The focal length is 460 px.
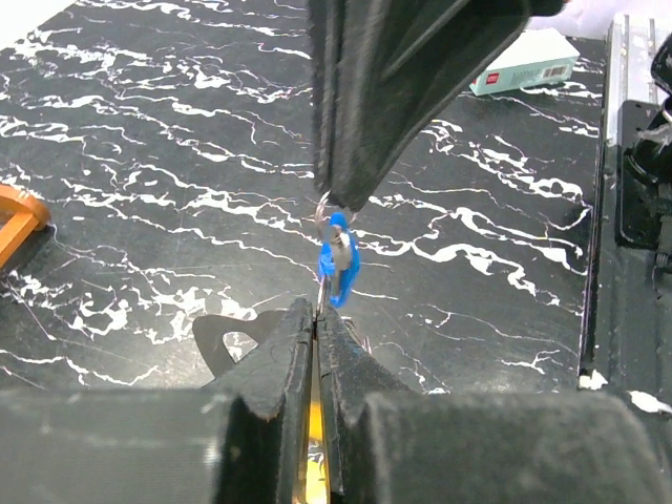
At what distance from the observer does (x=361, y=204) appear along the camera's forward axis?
0.135m

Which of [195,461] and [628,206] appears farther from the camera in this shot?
[628,206]

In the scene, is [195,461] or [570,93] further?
[570,93]

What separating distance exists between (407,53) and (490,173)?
0.325m

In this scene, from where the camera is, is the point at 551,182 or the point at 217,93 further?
the point at 217,93

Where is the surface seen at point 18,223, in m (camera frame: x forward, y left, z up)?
(0.352, 0.254, 0.023)

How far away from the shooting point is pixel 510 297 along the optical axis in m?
0.342

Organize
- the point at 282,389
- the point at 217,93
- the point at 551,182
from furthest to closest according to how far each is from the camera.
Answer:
the point at 217,93, the point at 551,182, the point at 282,389

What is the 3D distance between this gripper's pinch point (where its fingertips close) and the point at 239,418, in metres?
0.111

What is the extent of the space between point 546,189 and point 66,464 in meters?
0.439

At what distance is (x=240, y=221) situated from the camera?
0.386 m

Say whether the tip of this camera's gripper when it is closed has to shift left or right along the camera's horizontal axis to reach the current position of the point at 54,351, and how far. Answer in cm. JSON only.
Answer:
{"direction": "left", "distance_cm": 19.3}

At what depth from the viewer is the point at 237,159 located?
434 mm

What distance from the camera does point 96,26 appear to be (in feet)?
1.948

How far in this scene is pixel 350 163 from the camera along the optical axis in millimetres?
125

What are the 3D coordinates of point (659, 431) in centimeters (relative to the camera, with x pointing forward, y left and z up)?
(28.7, -20.3, -11.2)

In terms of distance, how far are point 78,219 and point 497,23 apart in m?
0.373

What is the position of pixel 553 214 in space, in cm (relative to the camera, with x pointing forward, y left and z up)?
(39.2, -18.6, 3.2)

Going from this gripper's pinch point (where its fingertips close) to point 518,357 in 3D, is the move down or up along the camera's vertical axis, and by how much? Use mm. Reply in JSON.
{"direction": "down", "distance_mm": 53}

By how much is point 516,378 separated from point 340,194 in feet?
0.768

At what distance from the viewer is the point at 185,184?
1.359ft

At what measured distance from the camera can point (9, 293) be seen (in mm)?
342

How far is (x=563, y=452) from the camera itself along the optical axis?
3.1 cm

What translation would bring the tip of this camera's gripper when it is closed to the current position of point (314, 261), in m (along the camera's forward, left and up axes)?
(0.211, 0.010, 0.011)

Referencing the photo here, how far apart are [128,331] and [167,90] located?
30.2 centimetres

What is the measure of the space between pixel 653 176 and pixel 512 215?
0.426ft

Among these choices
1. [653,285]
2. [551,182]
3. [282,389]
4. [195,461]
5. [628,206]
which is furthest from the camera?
[551,182]
